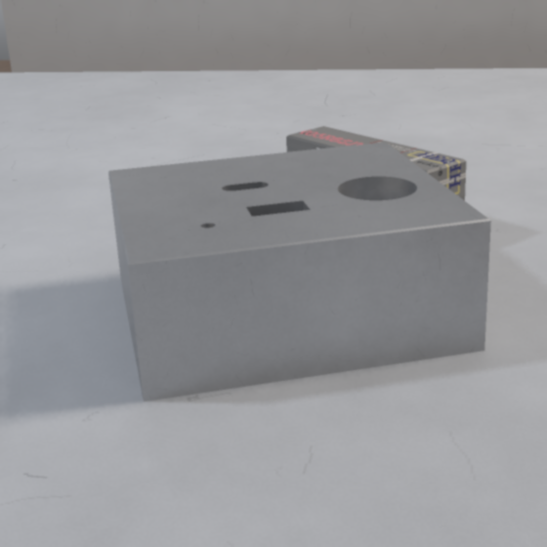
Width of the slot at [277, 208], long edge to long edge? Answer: 0.01 metres
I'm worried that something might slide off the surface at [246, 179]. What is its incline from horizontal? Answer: 2°
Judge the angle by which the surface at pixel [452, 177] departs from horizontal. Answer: 90°
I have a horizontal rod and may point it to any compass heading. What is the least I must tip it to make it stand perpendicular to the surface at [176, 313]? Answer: 0°
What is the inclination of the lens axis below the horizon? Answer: 23°
